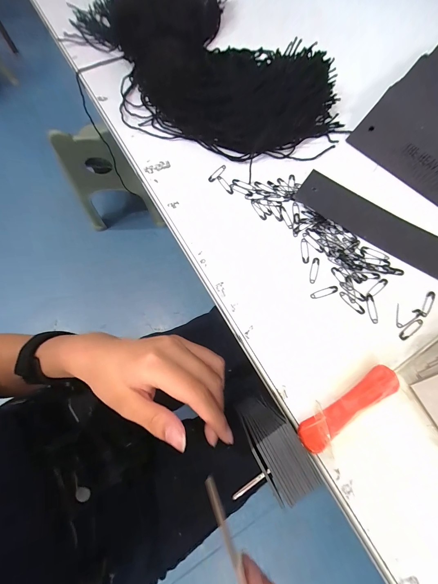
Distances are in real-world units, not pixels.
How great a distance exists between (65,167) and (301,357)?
0.914 metres

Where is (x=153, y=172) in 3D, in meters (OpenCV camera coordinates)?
(-0.051, -0.092, 0.195)

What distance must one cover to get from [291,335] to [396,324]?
2.61 inches

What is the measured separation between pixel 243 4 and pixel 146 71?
14.9cm

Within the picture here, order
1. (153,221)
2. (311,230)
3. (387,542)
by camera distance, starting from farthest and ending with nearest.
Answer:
(153,221), (311,230), (387,542)

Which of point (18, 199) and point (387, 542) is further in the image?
point (18, 199)

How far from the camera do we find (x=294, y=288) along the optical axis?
0.547 feet

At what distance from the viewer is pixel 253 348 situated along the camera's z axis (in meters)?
0.157

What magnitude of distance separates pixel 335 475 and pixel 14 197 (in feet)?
5.184

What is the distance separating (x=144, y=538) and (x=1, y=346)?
317 mm

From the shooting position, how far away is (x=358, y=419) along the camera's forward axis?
0.143 meters

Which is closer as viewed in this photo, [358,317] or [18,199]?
[358,317]

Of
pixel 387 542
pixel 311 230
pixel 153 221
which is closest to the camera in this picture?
pixel 387 542

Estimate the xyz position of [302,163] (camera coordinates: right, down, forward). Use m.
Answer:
(0.065, -0.101, 0.199)

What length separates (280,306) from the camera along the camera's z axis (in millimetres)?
163

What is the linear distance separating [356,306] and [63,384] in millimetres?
291

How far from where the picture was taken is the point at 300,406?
0.145 meters

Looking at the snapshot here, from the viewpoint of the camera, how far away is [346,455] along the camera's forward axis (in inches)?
5.41

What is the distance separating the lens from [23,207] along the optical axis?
48.52 inches

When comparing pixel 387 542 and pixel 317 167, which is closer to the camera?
pixel 387 542

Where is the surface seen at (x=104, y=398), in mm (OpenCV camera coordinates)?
(-92, 85, 204)

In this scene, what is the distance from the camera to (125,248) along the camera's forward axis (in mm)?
1113

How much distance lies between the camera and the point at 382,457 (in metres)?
0.138
